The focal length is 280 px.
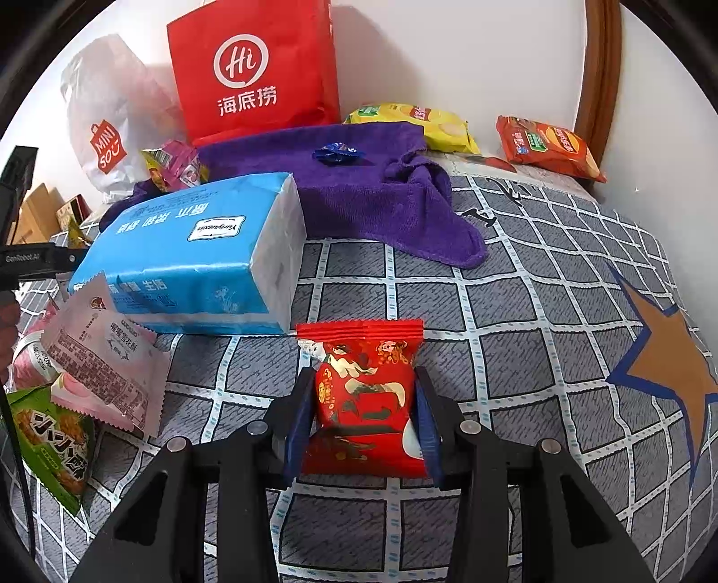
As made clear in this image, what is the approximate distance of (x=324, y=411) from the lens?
94mm

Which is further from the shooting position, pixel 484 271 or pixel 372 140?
pixel 372 140

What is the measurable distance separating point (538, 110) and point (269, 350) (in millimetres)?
560

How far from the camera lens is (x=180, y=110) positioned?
297 millimetres

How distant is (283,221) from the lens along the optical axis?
0.13 meters

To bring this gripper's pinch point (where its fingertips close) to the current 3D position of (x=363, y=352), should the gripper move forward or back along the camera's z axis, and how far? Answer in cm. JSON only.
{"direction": "back", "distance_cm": 2.3}

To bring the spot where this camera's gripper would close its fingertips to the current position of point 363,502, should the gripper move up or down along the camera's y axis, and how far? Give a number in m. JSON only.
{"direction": "down", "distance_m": 0.040}

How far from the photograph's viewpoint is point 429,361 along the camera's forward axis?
127 mm

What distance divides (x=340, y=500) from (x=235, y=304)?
94 mm

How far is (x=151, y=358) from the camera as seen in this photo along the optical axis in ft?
0.37

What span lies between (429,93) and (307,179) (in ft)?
0.96

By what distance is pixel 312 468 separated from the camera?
0.303 ft

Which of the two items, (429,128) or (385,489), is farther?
(429,128)

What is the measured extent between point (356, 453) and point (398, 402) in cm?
2.4

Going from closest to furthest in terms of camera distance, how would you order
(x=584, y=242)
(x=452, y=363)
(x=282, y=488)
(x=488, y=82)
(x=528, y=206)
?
1. (x=282, y=488)
2. (x=452, y=363)
3. (x=584, y=242)
4. (x=528, y=206)
5. (x=488, y=82)

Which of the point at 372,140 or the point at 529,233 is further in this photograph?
the point at 372,140

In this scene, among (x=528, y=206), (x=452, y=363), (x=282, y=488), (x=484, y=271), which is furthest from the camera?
(x=528, y=206)

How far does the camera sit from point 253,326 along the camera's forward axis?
0.13 meters

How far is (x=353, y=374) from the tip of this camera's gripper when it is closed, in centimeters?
3.2

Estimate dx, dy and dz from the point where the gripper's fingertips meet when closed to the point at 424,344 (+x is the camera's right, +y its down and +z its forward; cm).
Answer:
(2.9, -1.7, 0.4)

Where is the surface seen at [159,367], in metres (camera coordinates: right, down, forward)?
(-0.113, 0.034, 0.119)

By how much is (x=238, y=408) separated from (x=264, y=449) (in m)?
0.05

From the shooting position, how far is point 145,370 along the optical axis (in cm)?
10.7

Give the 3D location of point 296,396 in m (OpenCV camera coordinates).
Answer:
(-0.024, 0.032, 0.092)

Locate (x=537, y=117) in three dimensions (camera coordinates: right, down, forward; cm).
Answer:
(31.7, -34.2, 34.2)

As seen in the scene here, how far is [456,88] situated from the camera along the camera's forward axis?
33.4cm

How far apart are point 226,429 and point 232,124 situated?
0.39 m
